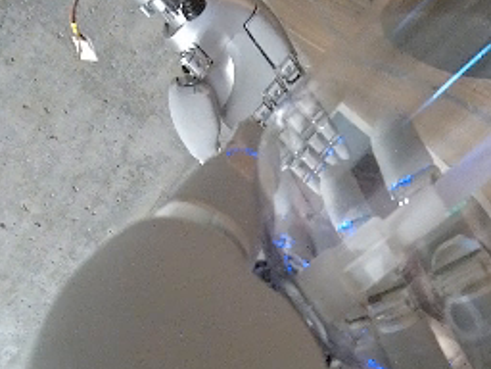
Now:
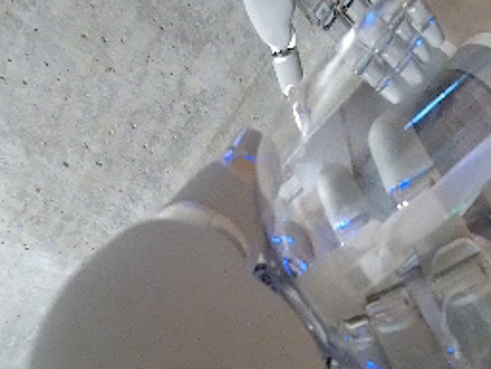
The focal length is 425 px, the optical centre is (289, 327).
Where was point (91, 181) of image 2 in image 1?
[28, 241]
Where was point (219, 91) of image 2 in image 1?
[163, 157]
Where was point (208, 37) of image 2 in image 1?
[152, 110]
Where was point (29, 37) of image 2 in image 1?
out of view
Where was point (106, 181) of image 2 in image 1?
[45, 241]
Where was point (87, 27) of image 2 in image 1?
[29, 99]
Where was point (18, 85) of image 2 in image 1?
out of view
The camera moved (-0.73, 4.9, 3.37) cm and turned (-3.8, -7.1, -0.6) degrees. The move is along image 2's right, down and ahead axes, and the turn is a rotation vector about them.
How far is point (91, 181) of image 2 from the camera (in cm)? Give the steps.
Match in image 1: (28, 241)
Lens distortion: small, but non-square pixels can throw off triangulation
Depth by eye ≈ 83.9 cm
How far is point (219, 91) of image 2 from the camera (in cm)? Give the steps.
Match in image 1: (163, 157)
Lens distortion: small, but non-square pixels can throw off triangulation
Depth by eye ≈ 83.3 cm
